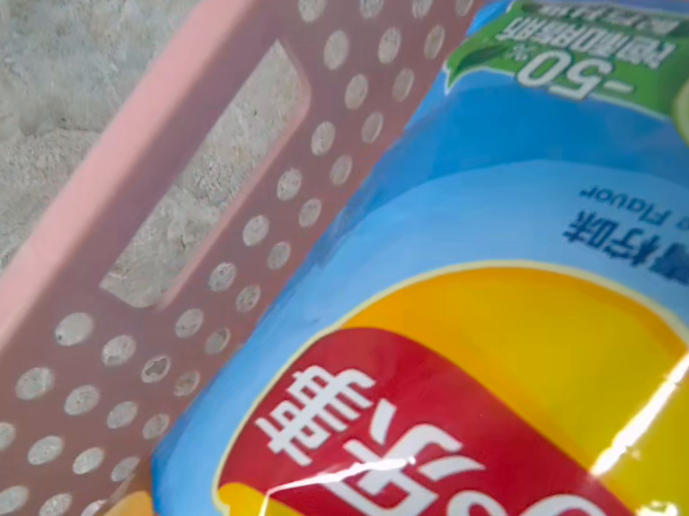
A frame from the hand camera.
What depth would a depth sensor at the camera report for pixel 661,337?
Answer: 8.7 cm
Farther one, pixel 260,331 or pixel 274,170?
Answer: pixel 274,170
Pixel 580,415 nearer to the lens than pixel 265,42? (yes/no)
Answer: yes
